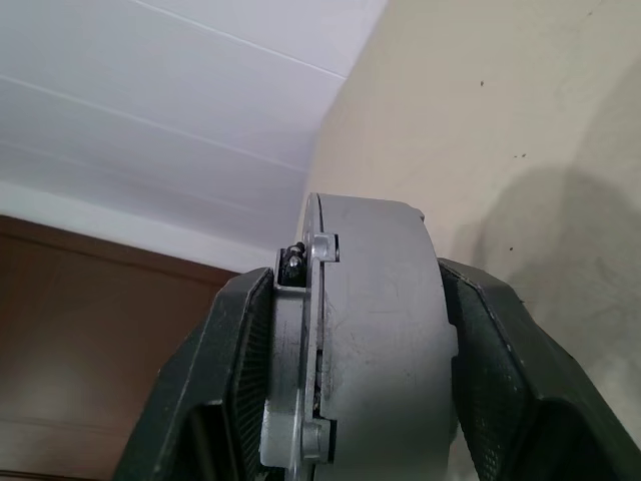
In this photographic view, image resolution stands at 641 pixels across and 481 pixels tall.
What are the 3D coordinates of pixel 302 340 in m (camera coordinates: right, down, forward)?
(-0.003, 0.020, 0.080)

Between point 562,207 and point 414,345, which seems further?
point 562,207

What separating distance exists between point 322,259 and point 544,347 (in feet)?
0.14

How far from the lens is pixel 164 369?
0.206 feet

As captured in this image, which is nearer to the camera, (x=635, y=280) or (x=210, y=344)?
(x=210, y=344)

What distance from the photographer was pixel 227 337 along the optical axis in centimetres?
6.7

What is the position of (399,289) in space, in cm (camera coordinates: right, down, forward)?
(1.7, 1.0, 8.1)

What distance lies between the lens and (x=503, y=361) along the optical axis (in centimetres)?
6.3

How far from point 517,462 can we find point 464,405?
15 millimetres

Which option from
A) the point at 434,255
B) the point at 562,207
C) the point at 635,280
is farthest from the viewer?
the point at 562,207

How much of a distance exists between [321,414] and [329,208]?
0.05 m

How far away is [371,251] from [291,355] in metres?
0.03

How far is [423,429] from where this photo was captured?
0.07m

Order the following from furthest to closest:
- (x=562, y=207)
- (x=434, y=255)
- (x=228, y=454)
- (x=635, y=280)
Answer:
(x=562, y=207), (x=635, y=280), (x=434, y=255), (x=228, y=454)

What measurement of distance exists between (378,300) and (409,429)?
0.079ft

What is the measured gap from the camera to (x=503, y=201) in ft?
0.69

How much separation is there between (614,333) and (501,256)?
7.4 centimetres

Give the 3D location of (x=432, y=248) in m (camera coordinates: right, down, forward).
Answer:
(0.027, 0.002, 0.091)

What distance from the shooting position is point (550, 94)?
0.20m

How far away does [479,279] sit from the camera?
0.08 metres

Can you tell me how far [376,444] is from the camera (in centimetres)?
7.0

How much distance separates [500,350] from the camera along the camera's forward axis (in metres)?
0.06

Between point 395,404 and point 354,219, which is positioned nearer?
point 395,404
